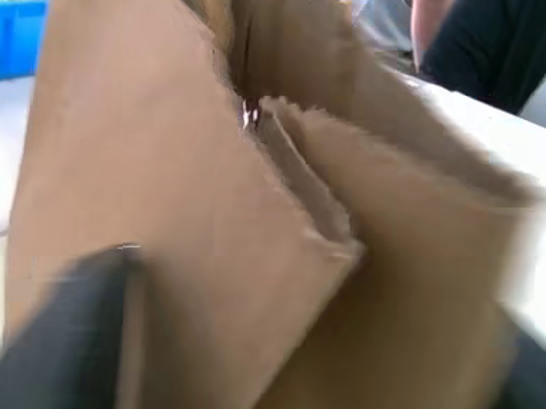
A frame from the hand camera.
the spot at 465,7 depth estimate	90.2 cm
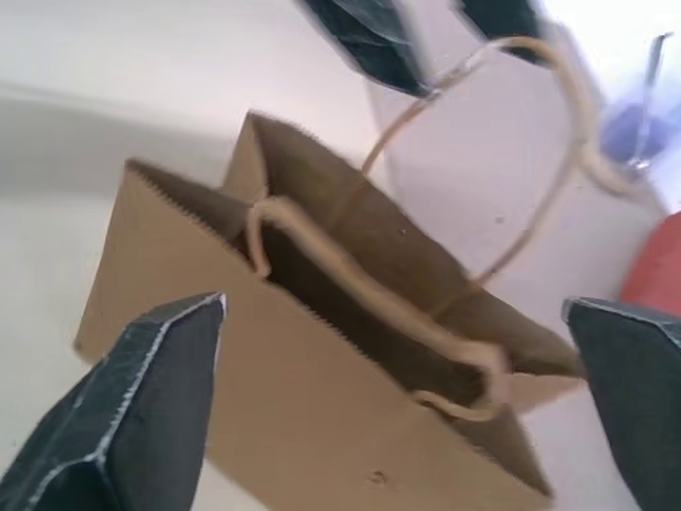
the spot at 597,195 depth estimate	61.6 cm
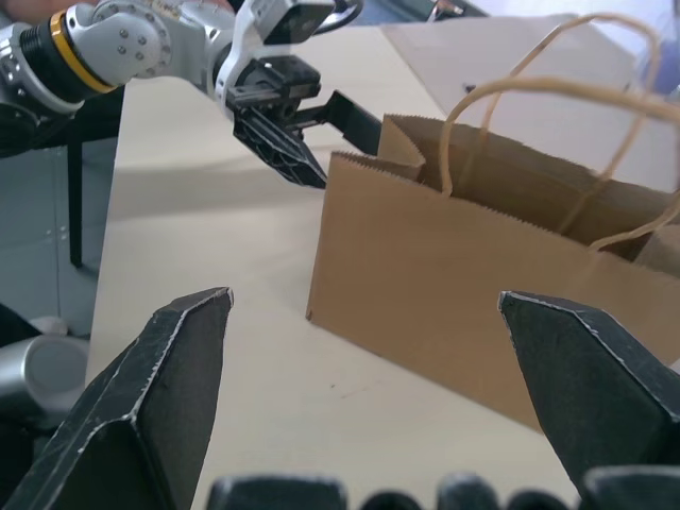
the spot at 430,222 depth estimate	22.5 cm
